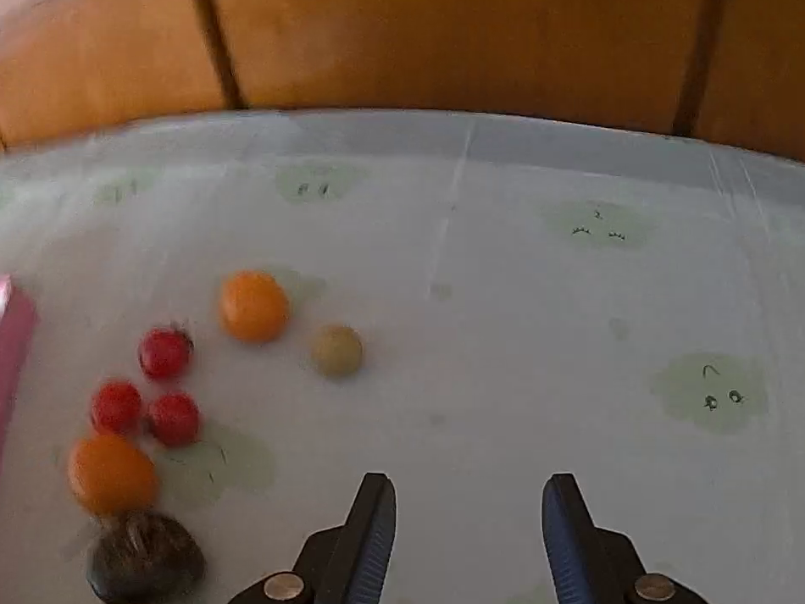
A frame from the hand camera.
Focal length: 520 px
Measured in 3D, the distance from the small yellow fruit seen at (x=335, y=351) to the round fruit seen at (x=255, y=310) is 5 cm.
